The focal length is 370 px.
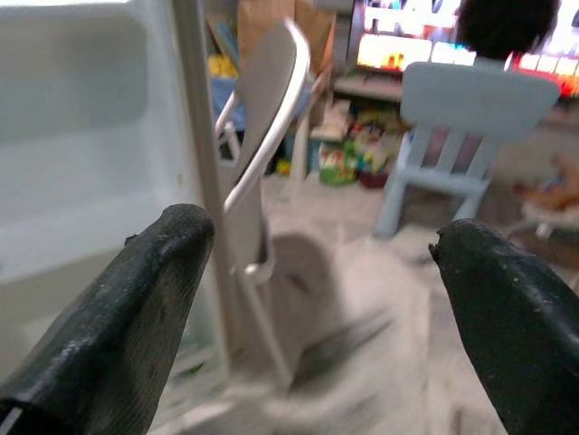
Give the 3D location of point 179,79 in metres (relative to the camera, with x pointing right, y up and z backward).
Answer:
(-0.089, 0.110, -0.294)

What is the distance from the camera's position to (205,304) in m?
0.47

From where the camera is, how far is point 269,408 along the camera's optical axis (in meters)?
0.85

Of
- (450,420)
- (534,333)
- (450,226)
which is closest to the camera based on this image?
(534,333)

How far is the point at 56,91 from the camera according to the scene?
31.6 cm

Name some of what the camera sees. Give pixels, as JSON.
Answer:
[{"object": "white folding chair", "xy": [261, 119]}]

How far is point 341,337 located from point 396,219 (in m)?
0.49

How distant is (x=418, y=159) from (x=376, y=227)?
0.948 ft

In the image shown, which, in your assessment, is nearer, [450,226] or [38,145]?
[450,226]

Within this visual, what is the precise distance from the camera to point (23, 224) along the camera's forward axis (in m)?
0.36

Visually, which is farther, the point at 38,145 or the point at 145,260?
the point at 38,145

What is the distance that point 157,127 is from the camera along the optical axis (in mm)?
346

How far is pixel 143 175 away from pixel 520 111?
947 mm

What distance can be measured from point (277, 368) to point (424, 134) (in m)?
0.77

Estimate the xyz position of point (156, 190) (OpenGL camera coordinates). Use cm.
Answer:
(-14.9, 2.7, -40.6)

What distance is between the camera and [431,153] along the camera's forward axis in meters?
1.12

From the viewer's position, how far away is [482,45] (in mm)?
916

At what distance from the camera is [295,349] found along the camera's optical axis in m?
0.95
